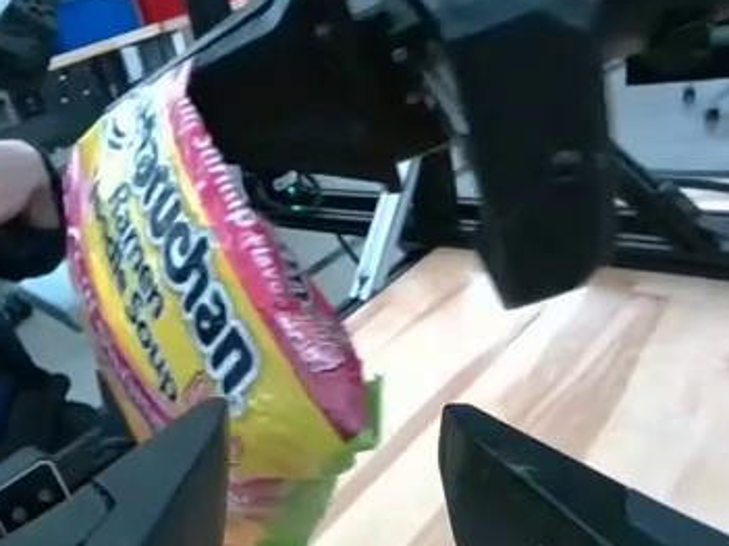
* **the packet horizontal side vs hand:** Left
